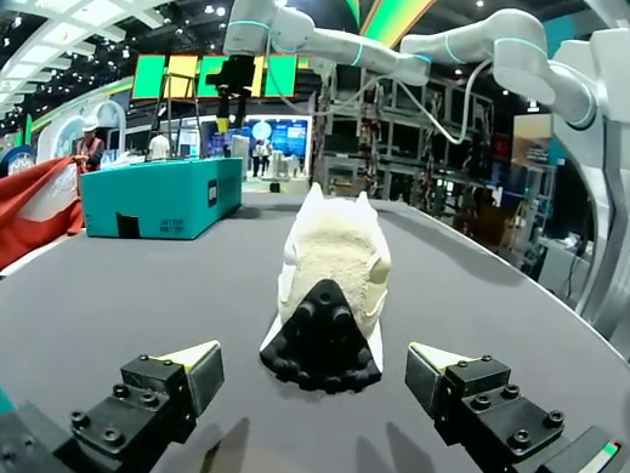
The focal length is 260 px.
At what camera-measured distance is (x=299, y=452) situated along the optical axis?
105 millimetres

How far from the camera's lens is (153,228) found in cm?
41.3

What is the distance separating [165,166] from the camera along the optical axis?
15.01 inches

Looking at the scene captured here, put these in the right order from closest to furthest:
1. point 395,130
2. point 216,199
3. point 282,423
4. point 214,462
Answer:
point 214,462 < point 282,423 < point 216,199 < point 395,130

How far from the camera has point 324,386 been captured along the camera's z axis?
155 millimetres

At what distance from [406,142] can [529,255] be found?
5.281 feet

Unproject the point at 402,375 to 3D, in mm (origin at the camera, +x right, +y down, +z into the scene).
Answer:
(66, 106, 167)

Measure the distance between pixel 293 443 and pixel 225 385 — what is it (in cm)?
6.5

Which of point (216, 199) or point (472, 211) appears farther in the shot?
point (472, 211)

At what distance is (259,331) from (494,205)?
337.8cm

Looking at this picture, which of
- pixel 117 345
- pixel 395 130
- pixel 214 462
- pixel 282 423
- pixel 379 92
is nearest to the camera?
pixel 214 462

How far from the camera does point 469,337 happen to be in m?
0.207

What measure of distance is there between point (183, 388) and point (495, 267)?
511 mm

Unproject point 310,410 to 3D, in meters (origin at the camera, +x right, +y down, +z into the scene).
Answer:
(-0.004, 0.110, 0.136)

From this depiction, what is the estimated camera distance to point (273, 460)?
0.099 metres

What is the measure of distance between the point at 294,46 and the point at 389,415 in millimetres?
709

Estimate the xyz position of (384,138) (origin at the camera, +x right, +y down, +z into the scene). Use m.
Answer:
(0.649, -0.945, 2.278)

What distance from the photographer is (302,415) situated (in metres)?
0.132

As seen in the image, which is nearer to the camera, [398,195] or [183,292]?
[183,292]

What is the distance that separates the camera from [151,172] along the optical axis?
1.252 feet

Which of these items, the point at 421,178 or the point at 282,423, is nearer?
the point at 282,423

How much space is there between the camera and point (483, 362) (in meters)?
0.068

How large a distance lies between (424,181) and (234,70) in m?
2.318
